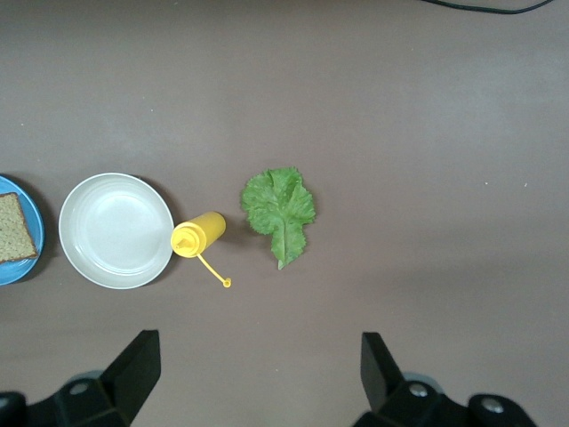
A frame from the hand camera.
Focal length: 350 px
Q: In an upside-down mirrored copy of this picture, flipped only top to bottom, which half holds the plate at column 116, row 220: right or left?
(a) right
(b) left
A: b
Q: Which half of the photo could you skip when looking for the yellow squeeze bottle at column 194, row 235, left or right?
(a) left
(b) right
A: b
